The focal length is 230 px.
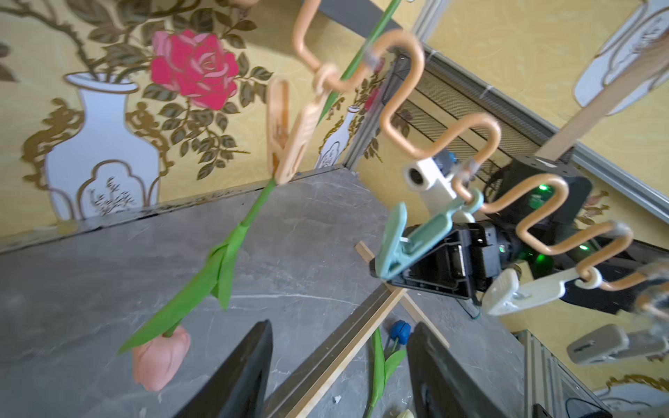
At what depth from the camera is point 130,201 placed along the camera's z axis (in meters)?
0.402

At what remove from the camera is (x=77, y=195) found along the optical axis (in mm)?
339

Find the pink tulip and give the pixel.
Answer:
(161, 358)

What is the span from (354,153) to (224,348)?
685 mm

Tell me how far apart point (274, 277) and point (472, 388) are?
40.6 cm

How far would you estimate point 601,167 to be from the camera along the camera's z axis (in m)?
0.498

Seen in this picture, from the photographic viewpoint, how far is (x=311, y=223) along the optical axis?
0.573 meters

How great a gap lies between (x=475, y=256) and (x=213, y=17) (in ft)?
1.375

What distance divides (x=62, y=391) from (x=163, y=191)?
283mm

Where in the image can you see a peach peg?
(290,145)

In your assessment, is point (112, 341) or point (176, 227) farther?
point (176, 227)

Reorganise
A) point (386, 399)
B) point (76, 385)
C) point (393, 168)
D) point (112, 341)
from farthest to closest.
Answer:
point (393, 168) → point (386, 399) → point (112, 341) → point (76, 385)

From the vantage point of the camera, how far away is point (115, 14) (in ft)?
0.837

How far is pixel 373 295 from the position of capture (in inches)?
19.97

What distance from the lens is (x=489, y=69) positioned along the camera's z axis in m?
0.602

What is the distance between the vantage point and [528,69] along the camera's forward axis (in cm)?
55.8

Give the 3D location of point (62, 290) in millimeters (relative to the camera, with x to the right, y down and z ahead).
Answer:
(-340, 103, 290)

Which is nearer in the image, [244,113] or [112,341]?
[112,341]

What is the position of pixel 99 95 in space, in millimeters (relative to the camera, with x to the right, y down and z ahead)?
(-293, -123, 288)
